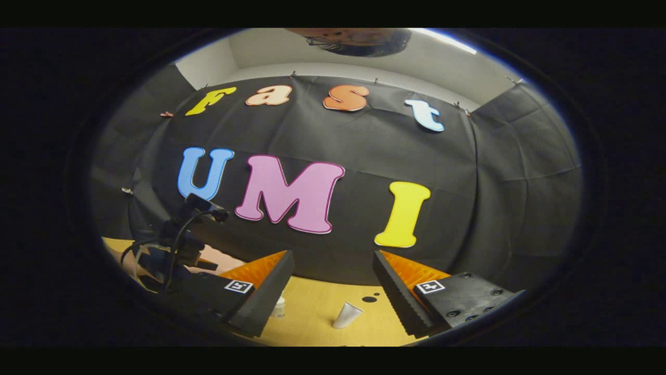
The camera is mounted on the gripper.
farthest of pixel (256, 241) and the table located at (312, 312): pixel (256, 241)
estimated depth of pixel (252, 132): 550 mm
depth of pixel (268, 118): 554 mm
pixel (296, 150) distance to camera: 545 mm
depth at pixel (371, 196): 537 mm
pixel (419, 225) depth from viewpoint: 534 mm
